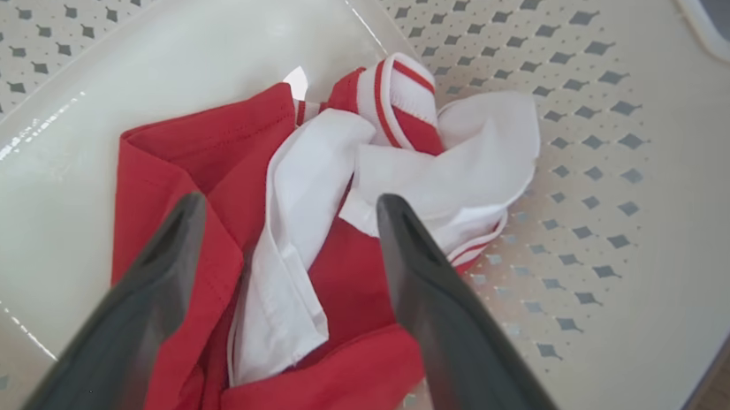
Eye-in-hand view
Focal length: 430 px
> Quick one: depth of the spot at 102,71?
I'd say 7.2 in.
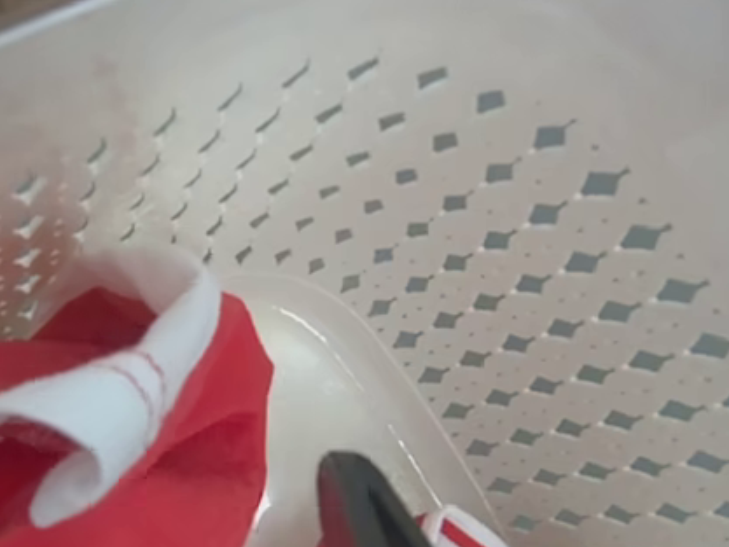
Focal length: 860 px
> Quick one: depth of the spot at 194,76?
I'd say 5.6 in.
